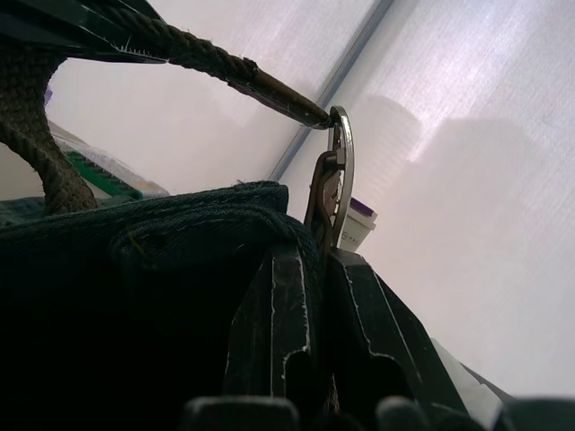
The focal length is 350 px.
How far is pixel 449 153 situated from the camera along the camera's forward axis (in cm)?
81.4

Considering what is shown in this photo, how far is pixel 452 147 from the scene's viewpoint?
2.668 feet

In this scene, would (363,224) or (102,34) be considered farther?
(363,224)

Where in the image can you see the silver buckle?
[341, 175]

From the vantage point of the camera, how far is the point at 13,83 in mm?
132

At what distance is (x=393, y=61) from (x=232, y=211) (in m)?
0.852

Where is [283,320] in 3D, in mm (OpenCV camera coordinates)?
(-1, 19, 62)

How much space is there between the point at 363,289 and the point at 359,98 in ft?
2.708

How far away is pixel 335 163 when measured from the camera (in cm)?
10.6

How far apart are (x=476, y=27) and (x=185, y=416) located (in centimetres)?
97.3

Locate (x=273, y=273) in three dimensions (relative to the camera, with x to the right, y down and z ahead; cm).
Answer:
(-0.3, 1.2, 7.2)

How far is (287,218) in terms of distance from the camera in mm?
87

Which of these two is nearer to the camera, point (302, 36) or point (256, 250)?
point (256, 250)

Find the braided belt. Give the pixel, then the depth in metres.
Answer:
[207, 63], 0.119 metres

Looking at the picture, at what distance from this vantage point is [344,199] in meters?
0.105

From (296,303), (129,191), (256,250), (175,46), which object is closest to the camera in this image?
(296,303)

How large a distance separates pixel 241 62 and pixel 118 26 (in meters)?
0.039

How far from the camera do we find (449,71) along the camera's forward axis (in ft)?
2.638

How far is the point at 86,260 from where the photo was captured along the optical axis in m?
0.094
